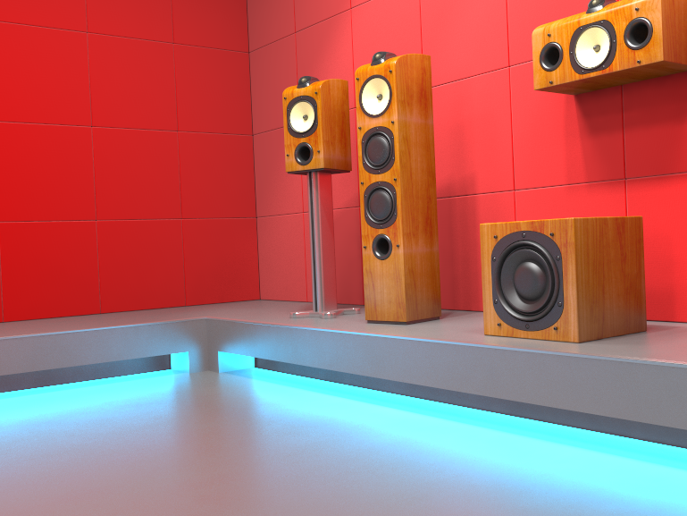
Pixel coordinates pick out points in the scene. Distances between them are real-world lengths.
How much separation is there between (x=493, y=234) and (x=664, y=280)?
0.67 metres

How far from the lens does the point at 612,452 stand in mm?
2044

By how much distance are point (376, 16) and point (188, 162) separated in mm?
1401

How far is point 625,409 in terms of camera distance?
6.47 ft

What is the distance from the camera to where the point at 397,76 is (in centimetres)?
297

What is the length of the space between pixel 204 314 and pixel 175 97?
1.36 m

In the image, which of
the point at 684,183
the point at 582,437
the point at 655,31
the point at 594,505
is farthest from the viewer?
the point at 684,183

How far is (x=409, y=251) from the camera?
301 centimetres

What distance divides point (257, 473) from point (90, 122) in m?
2.78

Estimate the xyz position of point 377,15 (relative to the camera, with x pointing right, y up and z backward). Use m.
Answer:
(0.16, 1.17, -3.84)

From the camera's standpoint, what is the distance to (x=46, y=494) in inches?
73.6

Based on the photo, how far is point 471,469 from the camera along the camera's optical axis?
76.4 inches

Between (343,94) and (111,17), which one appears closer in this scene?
(343,94)

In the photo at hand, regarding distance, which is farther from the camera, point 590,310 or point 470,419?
point 470,419

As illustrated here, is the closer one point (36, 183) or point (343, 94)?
point (343, 94)

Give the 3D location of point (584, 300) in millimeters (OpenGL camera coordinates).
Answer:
(695, -121, -2304)

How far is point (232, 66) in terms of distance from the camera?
15.5 ft

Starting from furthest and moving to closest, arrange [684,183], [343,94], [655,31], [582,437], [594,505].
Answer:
[343,94], [684,183], [655,31], [582,437], [594,505]

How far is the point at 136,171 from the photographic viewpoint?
171 inches

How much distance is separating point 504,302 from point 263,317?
4.51 ft

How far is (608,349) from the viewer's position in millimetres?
2149

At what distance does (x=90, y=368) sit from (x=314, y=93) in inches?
62.6

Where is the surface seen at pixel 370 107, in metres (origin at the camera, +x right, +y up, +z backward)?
(0.10, 0.58, -3.07)
